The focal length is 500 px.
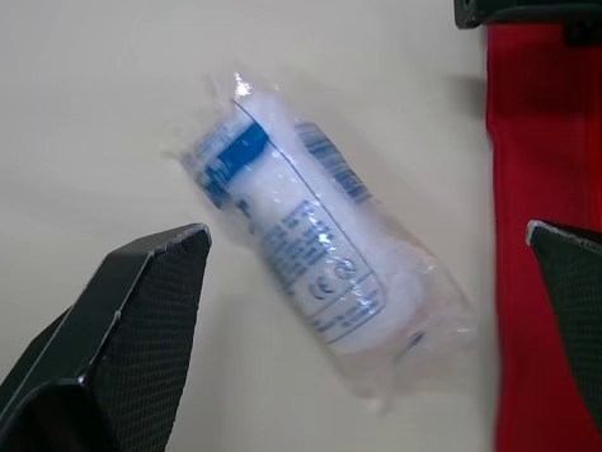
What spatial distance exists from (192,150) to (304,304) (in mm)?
54

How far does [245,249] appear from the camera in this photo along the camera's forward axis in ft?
0.442

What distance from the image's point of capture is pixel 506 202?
14.9cm

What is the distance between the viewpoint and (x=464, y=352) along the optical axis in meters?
0.133

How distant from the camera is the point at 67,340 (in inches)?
2.43

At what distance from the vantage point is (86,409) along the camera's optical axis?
59 mm

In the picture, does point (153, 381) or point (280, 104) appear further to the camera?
point (280, 104)

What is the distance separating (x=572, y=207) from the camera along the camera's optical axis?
0.491 feet

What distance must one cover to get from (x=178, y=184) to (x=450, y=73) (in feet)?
0.315

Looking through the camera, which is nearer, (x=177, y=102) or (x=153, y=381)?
(x=153, y=381)

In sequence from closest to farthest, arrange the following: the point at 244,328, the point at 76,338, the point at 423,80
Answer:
the point at 76,338, the point at 244,328, the point at 423,80

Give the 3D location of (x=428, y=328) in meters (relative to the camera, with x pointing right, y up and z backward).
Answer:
(0.034, -0.027, -0.131)

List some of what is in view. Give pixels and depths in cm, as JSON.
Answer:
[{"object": "roll", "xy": [328, 272], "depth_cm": 12.8}]

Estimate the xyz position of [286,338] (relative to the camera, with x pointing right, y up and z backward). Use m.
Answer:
(-0.004, -0.029, -0.128)

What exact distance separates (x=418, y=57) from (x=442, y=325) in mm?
88

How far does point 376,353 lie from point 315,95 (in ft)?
0.257

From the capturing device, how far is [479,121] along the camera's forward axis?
6.21 inches

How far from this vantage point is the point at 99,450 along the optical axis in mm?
62
